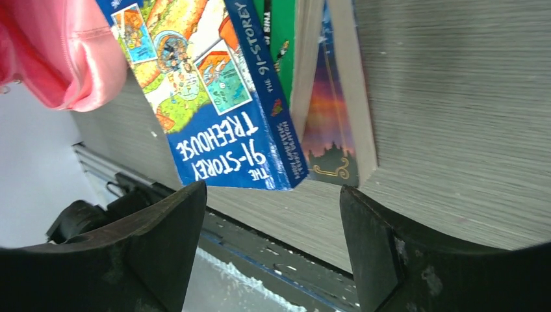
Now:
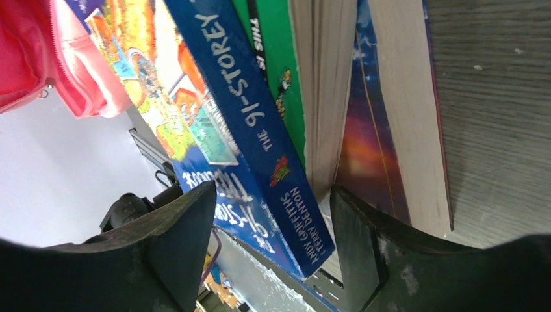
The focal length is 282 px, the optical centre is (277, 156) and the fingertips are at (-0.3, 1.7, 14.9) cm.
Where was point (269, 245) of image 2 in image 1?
[263, 171]
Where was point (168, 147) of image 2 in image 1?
[167, 121]
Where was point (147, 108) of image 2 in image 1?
[157, 85]
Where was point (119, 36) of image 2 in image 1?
[153, 23]
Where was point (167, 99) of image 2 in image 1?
[188, 68]
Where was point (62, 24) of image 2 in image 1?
[76, 18]
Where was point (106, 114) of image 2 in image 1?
[83, 108]
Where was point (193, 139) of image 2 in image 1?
[207, 97]
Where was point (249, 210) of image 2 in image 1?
[252, 142]
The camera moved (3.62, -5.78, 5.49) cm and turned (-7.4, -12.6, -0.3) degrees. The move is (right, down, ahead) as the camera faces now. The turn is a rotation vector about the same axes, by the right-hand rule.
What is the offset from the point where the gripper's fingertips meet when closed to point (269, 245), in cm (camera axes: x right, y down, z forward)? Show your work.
Same point in image 1: (263, 171)
Lens distortion: small
Corrected for the turn = (263, 171) rotated by (7.4, 12.6, 0.3) degrees = (326, 134)
Parallax in y = 134 - 245 = -111 px
Pixels from centre = 134 - 156 = -22 px
Depth = (focal length * move down - pixels from centre * move ahead) / parallax = (282 * (-5.78) - (-22) * 5.49) / (-111) = (-1629.96 - (-120.78)) / (-111) = -1509.18 / (-111) = 13.6 cm
Right of the camera = (x - centre x) * depth / focal length = (269 - 277) * 13.6 / 282 = -0.4 cm
Down from the camera = (y - centre y) * depth / focal length = (245 - 156) * 13.6 / 282 = 4.3 cm
Offset = (right, down, depth) - fingertips = (-0.4, 4.3, 13.6) - (-0.3, 1.7, 14.9) = (-0.1, 2.6, -1.3) cm
Would the fingertips close on that exact spot? maybe
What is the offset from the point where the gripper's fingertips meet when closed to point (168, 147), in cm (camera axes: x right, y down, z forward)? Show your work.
Same point in image 1: (167, 121)
Lens distortion: small
Corrected for the turn = (167, 121) rotated by (7.4, 12.6, 0.3) degrees = (232, 86)
Parallax in x = 232 - 168 = 64 px
Pixels from centre = 232 - 277 = -45 px
Depth = (focal length * move right - pixels from centre * move ahead) / parallax = (282 * 3.62 - (-45) * 5.49) / 64 = (1020.84 - (-247.05)) / 64 = 1267.89 / 64 = 19.8 cm
Right of the camera = (x - centre x) * depth / focal length = (168 - 277) * 19.8 / 282 = -7.7 cm
Down from the camera = (y - centre y) * depth / focal length = (147 - 156) * 19.8 / 282 = -0.6 cm
Offset = (right, down, depth) - fingertips = (-7.7, -0.6, 19.8) - (-0.3, 1.7, 14.9) = (-7.4, -2.3, 4.9) cm
Would the fingertips close on that exact spot? no
